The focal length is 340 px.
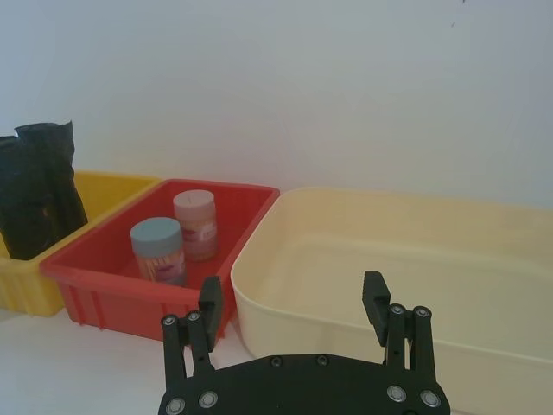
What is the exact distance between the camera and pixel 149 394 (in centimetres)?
27.9

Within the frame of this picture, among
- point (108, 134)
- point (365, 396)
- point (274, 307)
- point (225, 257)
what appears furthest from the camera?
point (108, 134)

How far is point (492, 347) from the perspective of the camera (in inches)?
11.67

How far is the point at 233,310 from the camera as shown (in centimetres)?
34.6

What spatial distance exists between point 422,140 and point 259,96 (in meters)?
0.217

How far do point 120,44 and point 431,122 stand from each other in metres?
0.433

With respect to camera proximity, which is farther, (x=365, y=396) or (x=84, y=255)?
(x=84, y=255)

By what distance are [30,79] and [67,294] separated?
0.419 metres

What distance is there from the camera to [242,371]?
0.361 feet

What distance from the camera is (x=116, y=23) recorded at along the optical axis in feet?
1.532

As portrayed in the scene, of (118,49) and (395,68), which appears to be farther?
(118,49)

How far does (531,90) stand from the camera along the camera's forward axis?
1.188ft

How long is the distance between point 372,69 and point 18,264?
43.2cm

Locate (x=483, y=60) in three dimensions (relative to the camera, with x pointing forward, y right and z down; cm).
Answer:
(36.4, 22.7, -15.9)

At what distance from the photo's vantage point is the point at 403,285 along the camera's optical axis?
37.2 cm

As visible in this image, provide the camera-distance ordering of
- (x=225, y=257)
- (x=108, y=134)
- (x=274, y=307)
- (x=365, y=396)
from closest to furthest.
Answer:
(x=365, y=396)
(x=274, y=307)
(x=225, y=257)
(x=108, y=134)

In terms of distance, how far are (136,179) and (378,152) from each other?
345 millimetres

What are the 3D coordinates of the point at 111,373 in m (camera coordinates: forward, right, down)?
(0.293, -0.141, 0.144)

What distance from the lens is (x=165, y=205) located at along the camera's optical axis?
0.467 m

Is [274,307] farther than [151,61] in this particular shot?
No

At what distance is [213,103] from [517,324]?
1.434ft

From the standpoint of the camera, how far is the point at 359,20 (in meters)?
0.386

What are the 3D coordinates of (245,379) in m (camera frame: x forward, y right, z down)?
(0.107, -0.009, 0.055)
